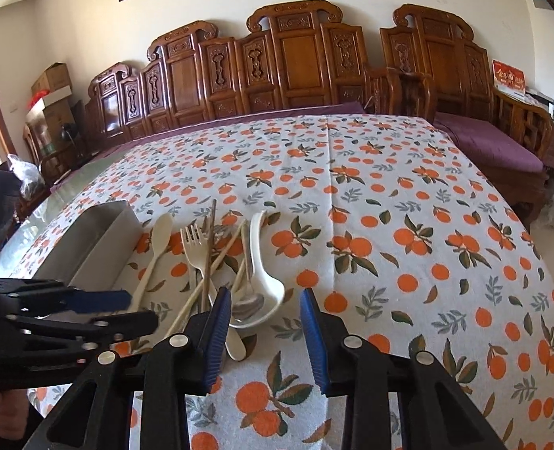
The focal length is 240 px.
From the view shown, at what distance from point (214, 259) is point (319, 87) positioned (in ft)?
3.908

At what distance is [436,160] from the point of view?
0.370m

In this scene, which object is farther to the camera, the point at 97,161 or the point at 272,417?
the point at 97,161

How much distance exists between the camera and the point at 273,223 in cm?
29.5

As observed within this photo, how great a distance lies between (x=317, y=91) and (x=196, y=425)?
135.1 cm

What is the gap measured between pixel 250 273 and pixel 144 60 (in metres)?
1.777

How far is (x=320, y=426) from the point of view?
0.397 feet

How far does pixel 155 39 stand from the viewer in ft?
3.591

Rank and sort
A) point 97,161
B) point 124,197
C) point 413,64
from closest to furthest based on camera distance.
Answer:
1. point 124,197
2. point 97,161
3. point 413,64

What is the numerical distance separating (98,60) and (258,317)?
2.203 meters

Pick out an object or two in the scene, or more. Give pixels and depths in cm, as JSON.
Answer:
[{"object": "orange-print tablecloth", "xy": [405, 245], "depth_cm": 23.6}]

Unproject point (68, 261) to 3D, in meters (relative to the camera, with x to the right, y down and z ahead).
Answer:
(-0.321, 0.053, 0.272)

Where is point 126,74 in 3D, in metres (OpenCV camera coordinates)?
(-1.049, -1.096, 1.250)

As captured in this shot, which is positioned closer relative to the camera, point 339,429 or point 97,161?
point 339,429

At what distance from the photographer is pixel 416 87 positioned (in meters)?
0.685

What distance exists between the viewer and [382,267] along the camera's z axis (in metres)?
0.219

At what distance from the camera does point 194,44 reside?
1107mm

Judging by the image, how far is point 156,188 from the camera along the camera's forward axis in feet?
1.433
